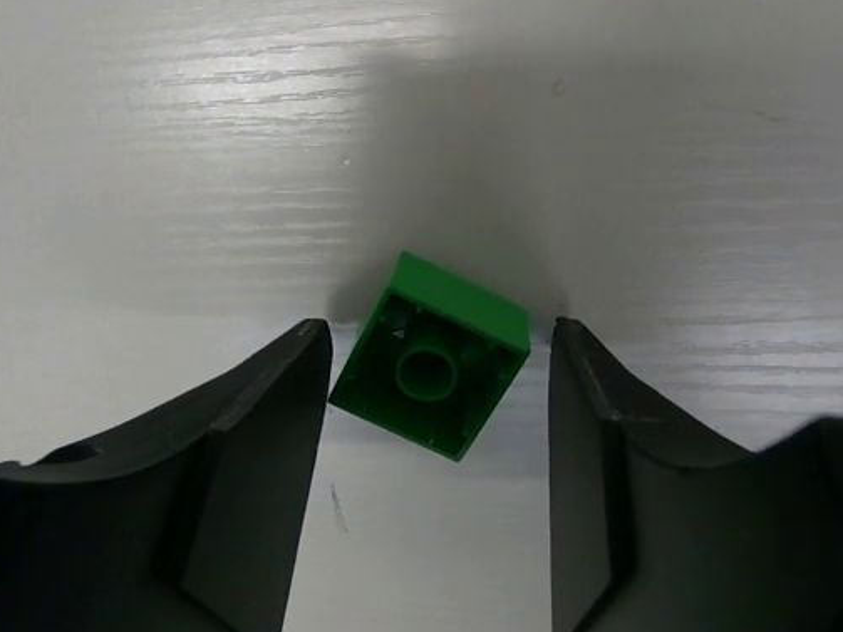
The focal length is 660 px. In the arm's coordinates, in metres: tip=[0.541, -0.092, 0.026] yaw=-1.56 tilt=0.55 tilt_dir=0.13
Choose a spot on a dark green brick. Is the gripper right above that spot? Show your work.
Dark green brick: pixel (441, 347)
Spot straight below the gripper: (417, 339)
Error right in the picture: about 0.007 m
Error up in the picture: about 0.006 m
Picture right, in the arm's axes = (cos(yaw), sin(yaw)) = (cos(-1.56), sin(-1.56)) = (0.011, -1.000)
Picture up, in the arm's axes = (-sin(yaw), cos(yaw)) = (1.000, 0.011)
Move = error right * picture right + error up * picture up = 0.007 * (0.011, -1.000) + 0.006 * (1.000, 0.011) = (0.006, -0.007) m
Target = tip + move = (0.541, -0.092) + (0.006, -0.007) = (0.547, -0.099) m
Length of the move = sqrt(0.006^2 + (-0.007)^2) = 0.009 m
Lined up (within 0.02 m)? 0.009 < 0.02, so yes
